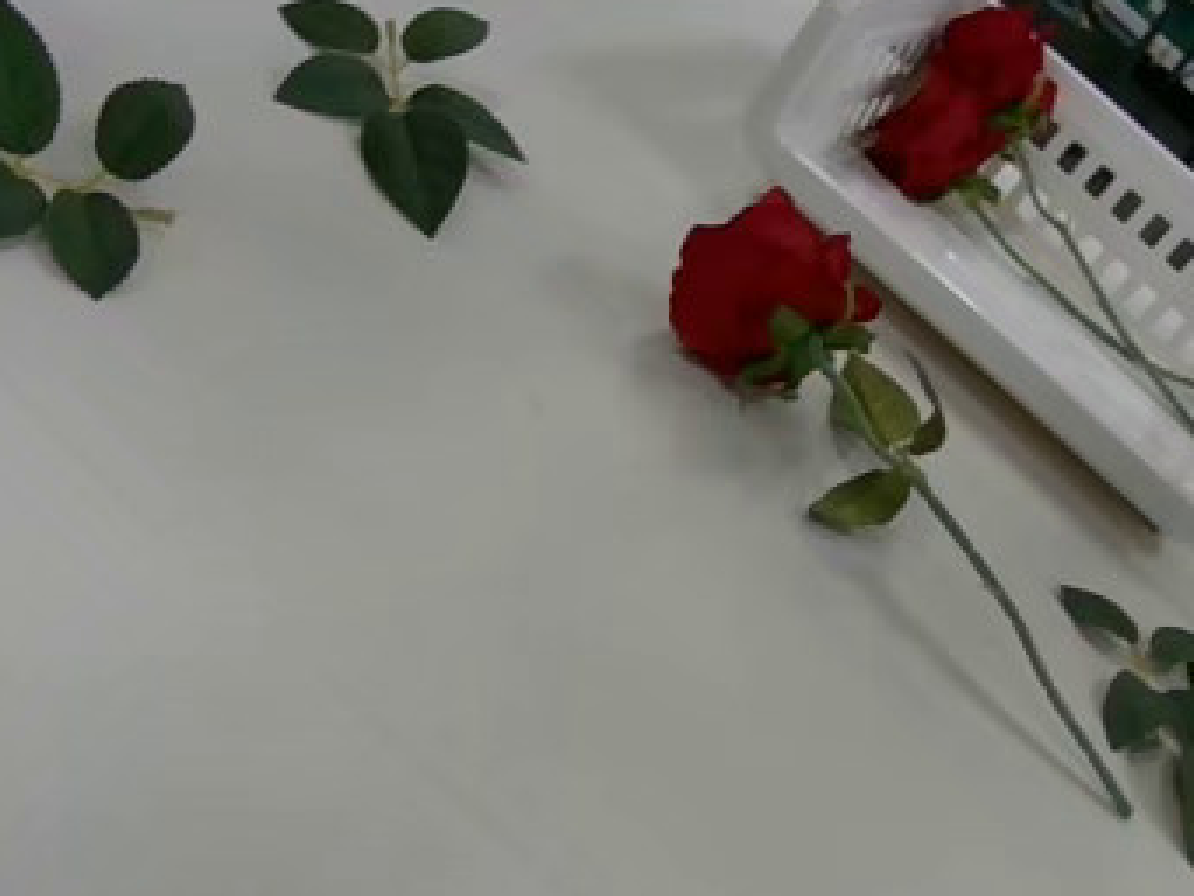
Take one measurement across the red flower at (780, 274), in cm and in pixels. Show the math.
True span ~ 8.5 cm
Edges: (672, 325), (850, 241)
Span in the image = sqrt((850 - 672)**2 + (325 - 241)**2) = 197 px
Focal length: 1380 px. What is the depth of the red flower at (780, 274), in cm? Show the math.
Distance = focal length * true span / span in the image = 1380 * 8.5 / 197 = 59.5 cm
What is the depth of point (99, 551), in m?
0.377
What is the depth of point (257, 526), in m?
0.414
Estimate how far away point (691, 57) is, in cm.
86.2
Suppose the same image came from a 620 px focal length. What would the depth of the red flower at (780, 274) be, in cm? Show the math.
Distance = focal length * true span / span in the image = 620 * 8.5 / 197 = 26.8 cm
